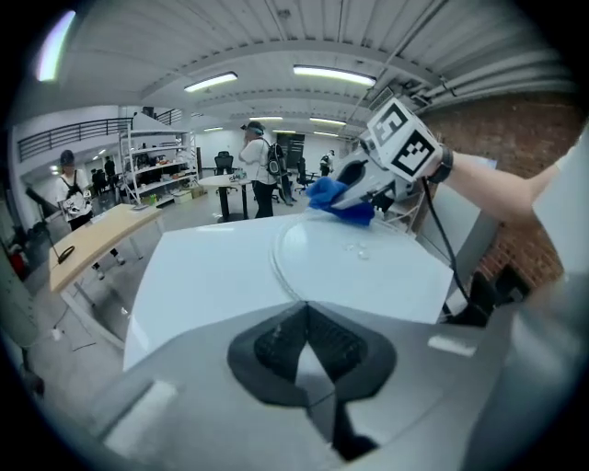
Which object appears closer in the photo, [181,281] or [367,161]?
[181,281]

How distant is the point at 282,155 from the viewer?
166.1cm

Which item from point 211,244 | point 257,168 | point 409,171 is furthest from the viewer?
point 257,168

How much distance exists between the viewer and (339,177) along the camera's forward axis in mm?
248

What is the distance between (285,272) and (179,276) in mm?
124

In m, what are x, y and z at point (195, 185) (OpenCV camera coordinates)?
(-3.098, -1.410, 3.393)

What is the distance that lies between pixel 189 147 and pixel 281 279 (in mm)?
4770

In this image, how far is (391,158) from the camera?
0.444 feet

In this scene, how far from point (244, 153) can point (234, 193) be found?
2635 millimetres

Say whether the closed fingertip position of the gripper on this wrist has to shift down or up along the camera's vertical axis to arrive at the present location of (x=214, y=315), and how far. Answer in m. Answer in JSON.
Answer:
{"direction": "down", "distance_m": 0.025}

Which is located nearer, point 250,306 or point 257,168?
point 250,306

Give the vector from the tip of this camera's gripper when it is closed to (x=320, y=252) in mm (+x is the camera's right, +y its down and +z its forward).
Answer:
(20, -27, 73)

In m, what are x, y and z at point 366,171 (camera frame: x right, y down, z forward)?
(0.105, -0.097, 0.195)

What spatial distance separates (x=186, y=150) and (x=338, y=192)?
4.712 m

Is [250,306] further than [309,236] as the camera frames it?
No

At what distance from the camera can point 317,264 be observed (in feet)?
0.537

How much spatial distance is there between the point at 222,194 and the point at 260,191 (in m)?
0.669

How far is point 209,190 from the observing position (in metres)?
3.899

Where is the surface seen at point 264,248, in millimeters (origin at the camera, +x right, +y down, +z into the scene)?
(-48, 22, 182)

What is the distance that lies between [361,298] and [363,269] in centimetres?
3.9

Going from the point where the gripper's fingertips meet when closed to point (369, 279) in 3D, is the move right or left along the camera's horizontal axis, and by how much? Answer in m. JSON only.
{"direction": "right", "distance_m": 0.074}

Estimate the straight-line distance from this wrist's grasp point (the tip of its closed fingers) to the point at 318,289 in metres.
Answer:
0.032

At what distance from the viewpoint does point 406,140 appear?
0.115 metres

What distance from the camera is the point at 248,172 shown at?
165.5 cm

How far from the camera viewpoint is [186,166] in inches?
118.04

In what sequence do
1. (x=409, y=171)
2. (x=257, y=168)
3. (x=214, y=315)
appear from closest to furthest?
(x=214, y=315) < (x=409, y=171) < (x=257, y=168)

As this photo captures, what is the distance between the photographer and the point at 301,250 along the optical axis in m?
0.184
